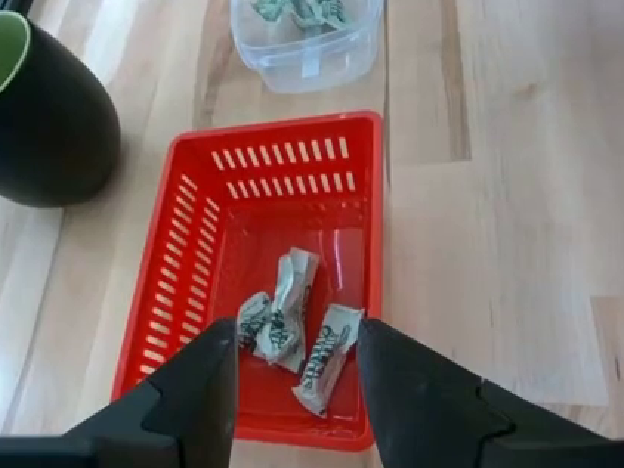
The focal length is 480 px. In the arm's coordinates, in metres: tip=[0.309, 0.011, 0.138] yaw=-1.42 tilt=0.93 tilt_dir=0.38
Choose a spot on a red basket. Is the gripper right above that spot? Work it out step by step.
Red basket: at (198, 236)
Spot straight below the gripper: (362, 441)
Gap right in the image: about -0.076 m
Gap up in the image: about 0.109 m
Image right, in the arm's axes = (cos(yaw), sin(yaw)) = (cos(-1.42), sin(-1.42)) = (0.150, -0.989)
Image up, in the arm's axes = (-sin(yaw), cos(yaw)) = (0.989, 0.150)
Move = gap right * image right + gap up * image up = -0.076 * (0.150, -0.989) + 0.109 * (0.989, 0.150) = (0.096, 0.092) m
Target = tip + move = (0.309, 0.011) + (0.096, 0.092) = (0.405, 0.103) m
Length of the move = sqrt(0.096^2 + 0.092^2) = 0.133 m
Lined up (within 0.02 m)? 0.133 >= 0.02, so no
